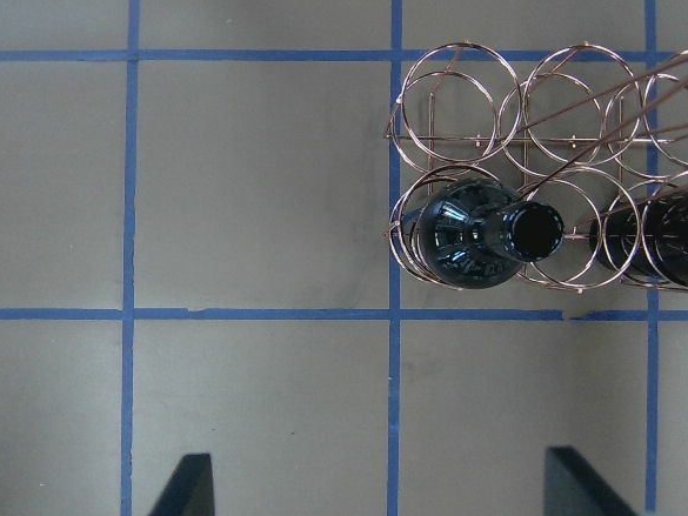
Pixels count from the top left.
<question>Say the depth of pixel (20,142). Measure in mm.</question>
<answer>494 mm</answer>
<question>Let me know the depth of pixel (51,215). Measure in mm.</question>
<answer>493 mm</answer>
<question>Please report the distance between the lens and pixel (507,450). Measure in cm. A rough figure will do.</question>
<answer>50 cm</answer>
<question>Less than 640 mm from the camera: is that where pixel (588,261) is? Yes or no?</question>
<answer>yes</answer>
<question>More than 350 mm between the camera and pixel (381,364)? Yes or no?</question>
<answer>yes</answer>
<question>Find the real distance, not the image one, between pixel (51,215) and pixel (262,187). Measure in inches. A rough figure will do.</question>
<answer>8 in</answer>
